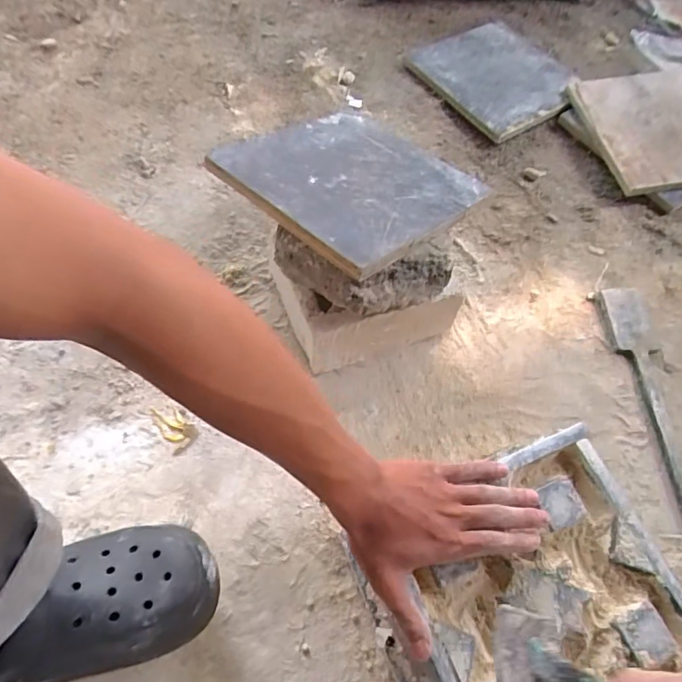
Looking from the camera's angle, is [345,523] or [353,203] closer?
[345,523]

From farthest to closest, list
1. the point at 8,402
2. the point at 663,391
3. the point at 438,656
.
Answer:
the point at 663,391 → the point at 8,402 → the point at 438,656

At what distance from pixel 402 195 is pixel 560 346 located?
0.305 metres

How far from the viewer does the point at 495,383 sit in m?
0.647

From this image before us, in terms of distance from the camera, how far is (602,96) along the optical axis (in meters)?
0.879

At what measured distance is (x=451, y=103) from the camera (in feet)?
2.867

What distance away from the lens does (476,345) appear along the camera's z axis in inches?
26.39

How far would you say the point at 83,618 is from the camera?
1.346 feet

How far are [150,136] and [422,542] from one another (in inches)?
28.50

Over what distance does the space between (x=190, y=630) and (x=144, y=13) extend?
103.1cm

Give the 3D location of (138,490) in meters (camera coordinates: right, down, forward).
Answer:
(-0.222, 0.164, 0.549)

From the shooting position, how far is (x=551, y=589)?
423 mm

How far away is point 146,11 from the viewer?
0.947m

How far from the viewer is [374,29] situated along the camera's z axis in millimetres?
992

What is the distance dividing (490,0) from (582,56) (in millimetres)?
245

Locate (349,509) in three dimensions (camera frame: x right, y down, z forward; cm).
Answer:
(0.6, 12.6, 37.7)

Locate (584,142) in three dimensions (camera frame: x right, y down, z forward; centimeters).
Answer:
(42.2, -34.4, 86.8)

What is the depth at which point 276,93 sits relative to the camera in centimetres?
87.1

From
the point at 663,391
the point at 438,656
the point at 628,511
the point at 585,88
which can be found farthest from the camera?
the point at 585,88

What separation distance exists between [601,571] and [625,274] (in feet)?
1.530

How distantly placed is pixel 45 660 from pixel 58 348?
34.1 cm

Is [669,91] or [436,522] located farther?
[669,91]

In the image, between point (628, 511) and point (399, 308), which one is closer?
point (628, 511)
